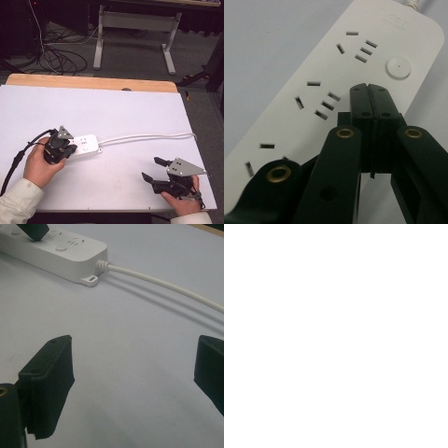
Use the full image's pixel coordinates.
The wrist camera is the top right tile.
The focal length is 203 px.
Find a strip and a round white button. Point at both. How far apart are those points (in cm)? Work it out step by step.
Strip: at (332, 98), depth ≈ 11.7 cm
Round white button: at (398, 68), depth ≈ 12.2 cm
Gap in the image plane ≈ 4.3 cm
Depth gap = 12.2 - 11.7 = 0.5 cm
Distance = sqrt(gap in the image plane^2 + depth gap^2) = sqrt(4.3^2 + 0.5^2) = 4.3 cm
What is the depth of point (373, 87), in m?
0.11
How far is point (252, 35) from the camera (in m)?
0.17
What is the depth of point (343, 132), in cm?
7.9
